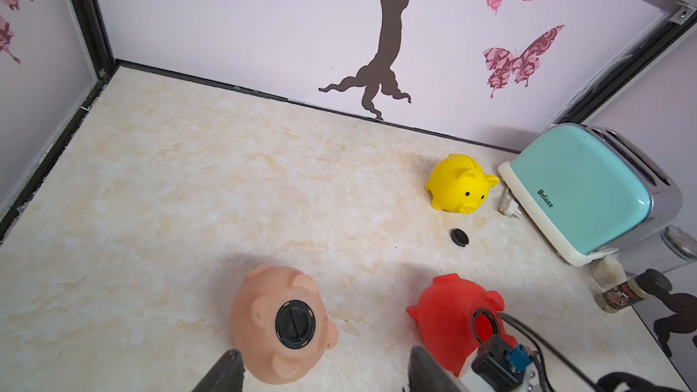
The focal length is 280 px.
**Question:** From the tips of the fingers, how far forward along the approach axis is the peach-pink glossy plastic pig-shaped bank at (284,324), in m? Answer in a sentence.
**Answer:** The approach depth from the fingertips to the peach-pink glossy plastic pig-shaped bank at (284,324) is about 0.138 metres.

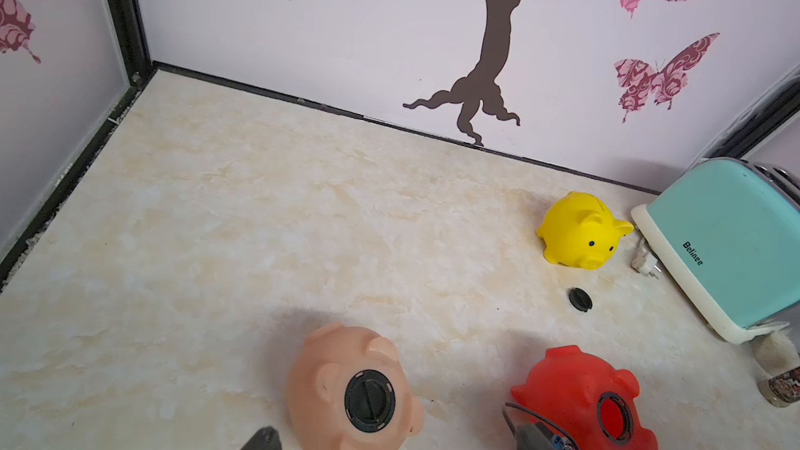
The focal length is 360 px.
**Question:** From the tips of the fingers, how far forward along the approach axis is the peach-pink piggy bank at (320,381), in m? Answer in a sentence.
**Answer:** The approach depth from the fingertips to the peach-pink piggy bank at (320,381) is about 0.132 metres.

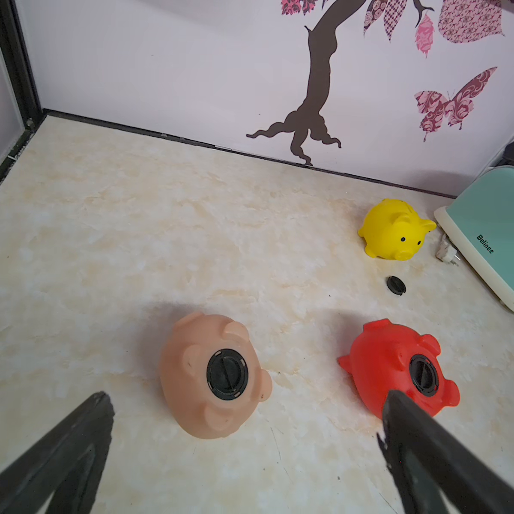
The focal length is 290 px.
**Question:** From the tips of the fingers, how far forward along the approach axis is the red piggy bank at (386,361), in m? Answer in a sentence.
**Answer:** The approach depth from the fingertips to the red piggy bank at (386,361) is about 0.188 metres.

